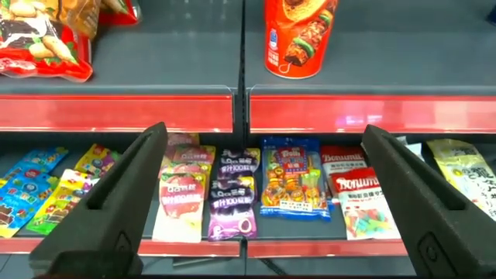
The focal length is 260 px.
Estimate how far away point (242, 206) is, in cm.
59.5
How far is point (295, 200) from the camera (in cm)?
59.1
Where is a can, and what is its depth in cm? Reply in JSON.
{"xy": [298, 18], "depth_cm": 23.2}
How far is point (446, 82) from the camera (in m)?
0.265
